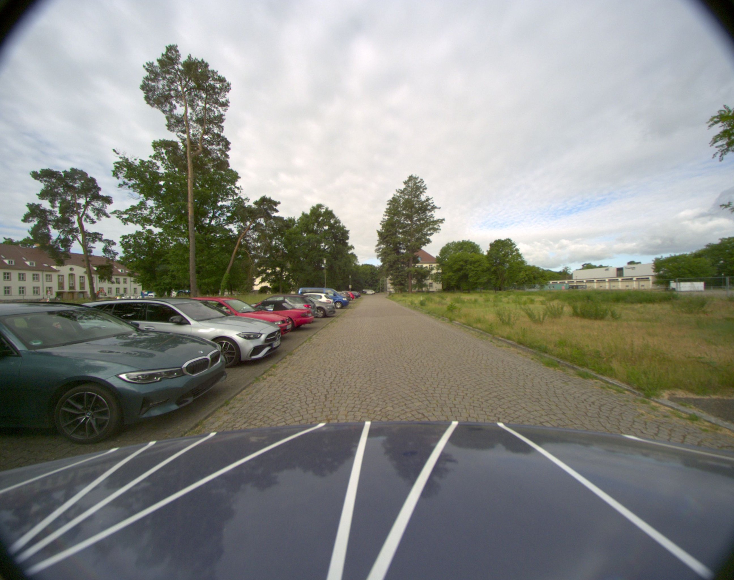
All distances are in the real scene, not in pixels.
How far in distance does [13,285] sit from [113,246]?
57289 millimetres

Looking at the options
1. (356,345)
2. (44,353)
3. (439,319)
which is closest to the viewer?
(44,353)

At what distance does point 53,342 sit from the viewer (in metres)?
3.99

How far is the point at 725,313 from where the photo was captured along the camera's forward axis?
34.3 ft

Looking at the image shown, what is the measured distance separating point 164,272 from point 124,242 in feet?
33.0

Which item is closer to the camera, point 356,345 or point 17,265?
point 356,345

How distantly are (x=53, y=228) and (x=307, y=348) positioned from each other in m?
56.4

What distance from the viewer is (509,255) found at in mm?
50371

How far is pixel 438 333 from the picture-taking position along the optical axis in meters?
9.38

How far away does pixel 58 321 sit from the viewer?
11.9 ft

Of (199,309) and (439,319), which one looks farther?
(439,319)

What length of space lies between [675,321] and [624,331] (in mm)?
3845

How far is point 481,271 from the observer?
5785 centimetres

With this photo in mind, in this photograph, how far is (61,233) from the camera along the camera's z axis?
127ft

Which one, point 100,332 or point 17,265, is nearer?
point 100,332

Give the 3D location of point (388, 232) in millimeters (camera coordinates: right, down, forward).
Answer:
(4870, -14514, 62486)

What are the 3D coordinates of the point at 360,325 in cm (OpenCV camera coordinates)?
(-41, 157, 1257)

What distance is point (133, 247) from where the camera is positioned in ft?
202

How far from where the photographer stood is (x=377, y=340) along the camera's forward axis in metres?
8.22

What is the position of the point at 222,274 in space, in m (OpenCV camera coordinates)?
(-26.27, -3.29, 46.47)

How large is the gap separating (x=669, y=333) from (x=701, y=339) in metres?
1.12

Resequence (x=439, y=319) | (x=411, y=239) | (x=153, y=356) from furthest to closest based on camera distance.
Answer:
(x=411, y=239), (x=439, y=319), (x=153, y=356)

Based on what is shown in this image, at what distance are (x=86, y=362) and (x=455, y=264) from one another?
229ft
